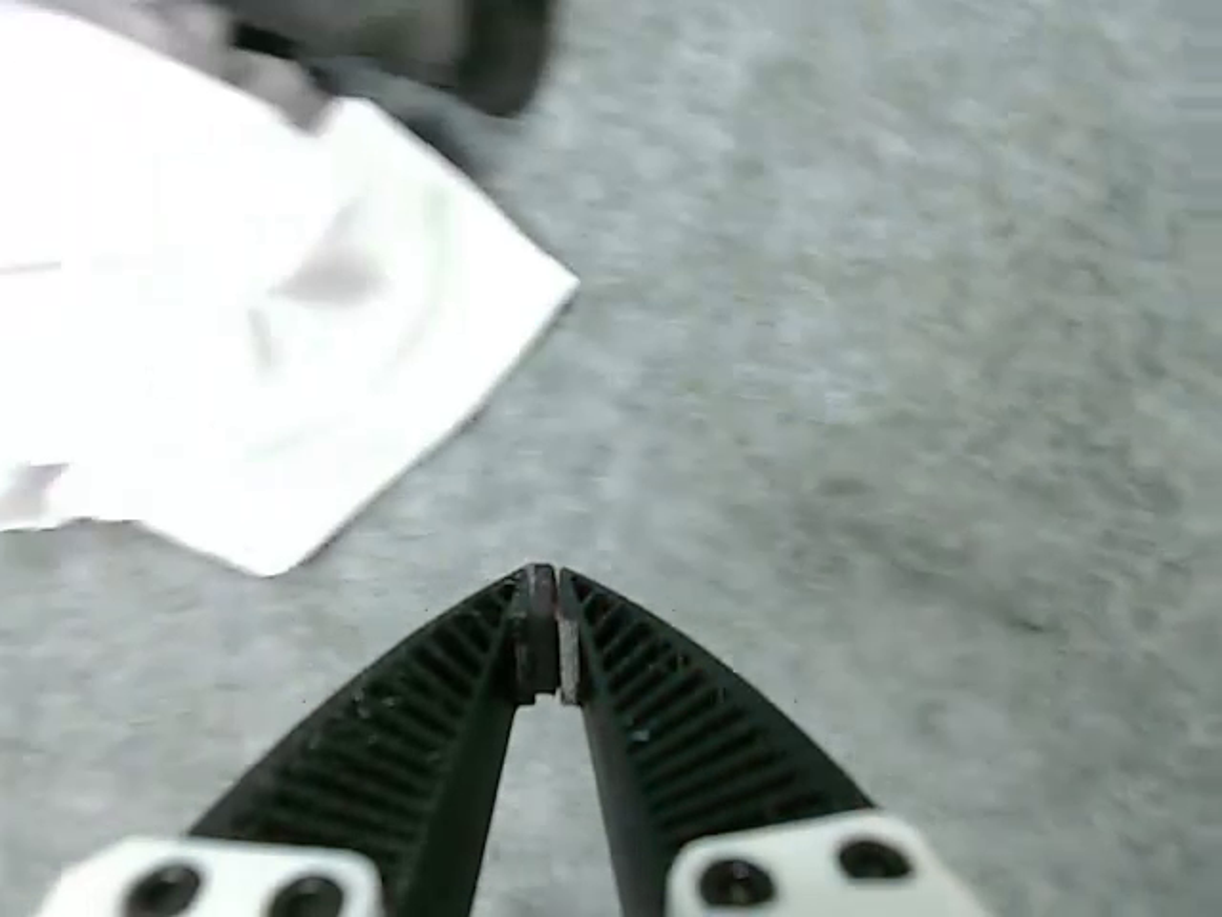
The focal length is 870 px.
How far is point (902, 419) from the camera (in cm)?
19.6
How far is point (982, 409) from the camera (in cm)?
19.6
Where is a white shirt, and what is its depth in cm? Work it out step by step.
Location: (231, 344)
Opposite edges: (215, 556), (291, 123)
Size in the image = sqrt((291 - 215)^2 + (556 - 123)^2) = 440 px
Real size: about 10.1 cm
Distance = focal length * real size / size in the image = 870 * 10.1 / 440 = 20.0 cm
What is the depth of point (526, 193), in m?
0.200
